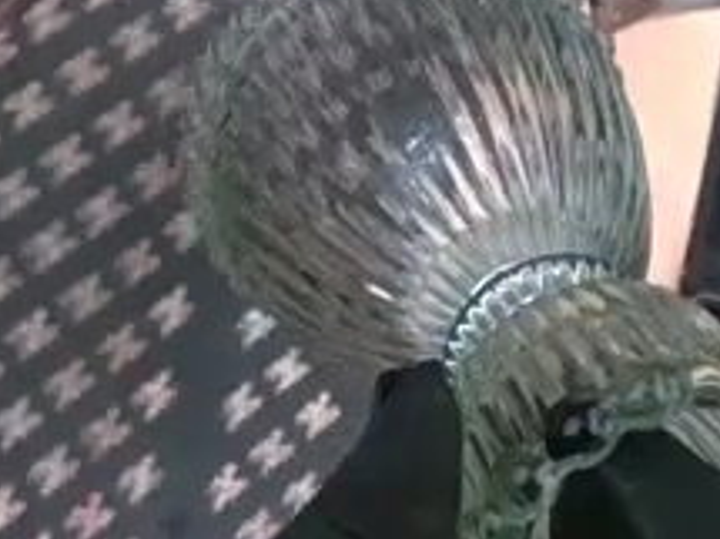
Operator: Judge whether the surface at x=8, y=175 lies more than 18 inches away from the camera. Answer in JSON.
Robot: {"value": false}
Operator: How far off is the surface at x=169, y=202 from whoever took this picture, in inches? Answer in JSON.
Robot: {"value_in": 8.1}
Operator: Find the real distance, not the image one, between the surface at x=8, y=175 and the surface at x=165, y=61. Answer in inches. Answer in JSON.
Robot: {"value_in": 1.4}
